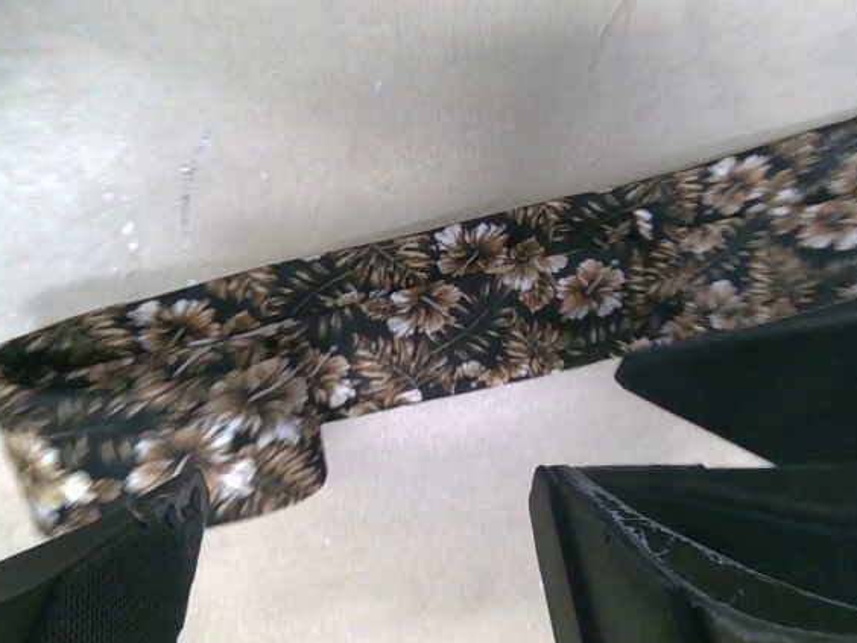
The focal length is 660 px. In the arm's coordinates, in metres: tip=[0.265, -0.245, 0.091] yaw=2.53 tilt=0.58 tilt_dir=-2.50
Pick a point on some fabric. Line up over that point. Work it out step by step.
Fabric: at (198, 379)
Going straight down, the gripper lands at: (346, 387)
Offset right in the image ≈ -0.042 m
Offset up in the image ≈ 0.017 m
Image right, in the arm's axes = (cos(yaw), sin(yaw)) = (cos(2.53), sin(2.53)) = (-0.819, 0.574)
Image up, in the arm's axes = (-sin(yaw), cos(yaw)) = (-0.574, -0.819)
Move = offset right · image right + offset up · image up = -0.042 · (-0.819, 0.574) + 0.017 · (-0.574, -0.819) = (0.025, -0.038) m
New position = tip + move = (0.265, -0.245) + (0.025, -0.038) = (0.290, -0.283) m
Distance to move = √(0.025² + (-0.038)²) = 0.045 m
Already lined up (within 0.02 m)? 0.045 ≥ 0.02, so no
